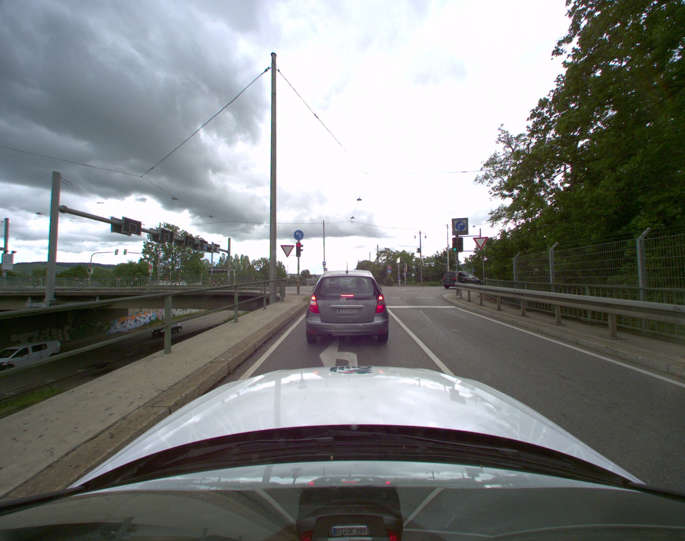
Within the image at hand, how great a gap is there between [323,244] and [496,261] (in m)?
34.2

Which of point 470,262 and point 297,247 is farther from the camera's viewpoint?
point 470,262

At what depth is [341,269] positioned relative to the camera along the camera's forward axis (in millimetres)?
6288

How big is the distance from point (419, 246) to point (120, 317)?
4417 centimetres

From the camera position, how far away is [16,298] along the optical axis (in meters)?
18.2

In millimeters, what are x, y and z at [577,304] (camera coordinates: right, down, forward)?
(5290, 799, 5900)

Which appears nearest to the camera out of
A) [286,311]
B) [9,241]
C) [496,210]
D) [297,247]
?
[286,311]

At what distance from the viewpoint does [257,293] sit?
16.1 meters

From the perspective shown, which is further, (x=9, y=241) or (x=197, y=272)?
(x=197, y=272)

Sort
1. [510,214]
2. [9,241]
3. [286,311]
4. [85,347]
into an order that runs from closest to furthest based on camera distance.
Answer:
[286,311], [510,214], [85,347], [9,241]

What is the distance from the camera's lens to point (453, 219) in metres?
15.4

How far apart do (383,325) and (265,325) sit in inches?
118

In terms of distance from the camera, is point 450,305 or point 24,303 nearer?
point 450,305

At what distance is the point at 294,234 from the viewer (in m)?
15.5

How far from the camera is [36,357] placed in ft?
75.5

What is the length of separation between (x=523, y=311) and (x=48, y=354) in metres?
37.5

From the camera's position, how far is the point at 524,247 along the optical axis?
15.8 metres

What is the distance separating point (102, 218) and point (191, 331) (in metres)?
22.8

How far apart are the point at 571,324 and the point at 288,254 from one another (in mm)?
12883

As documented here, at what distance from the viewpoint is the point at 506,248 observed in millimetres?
14198

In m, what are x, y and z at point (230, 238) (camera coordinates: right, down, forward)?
(-19.11, -4.94, 41.90)

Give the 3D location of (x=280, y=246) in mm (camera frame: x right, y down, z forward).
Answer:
(-3969, -1350, 15305)

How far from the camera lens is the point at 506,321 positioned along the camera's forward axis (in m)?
7.64
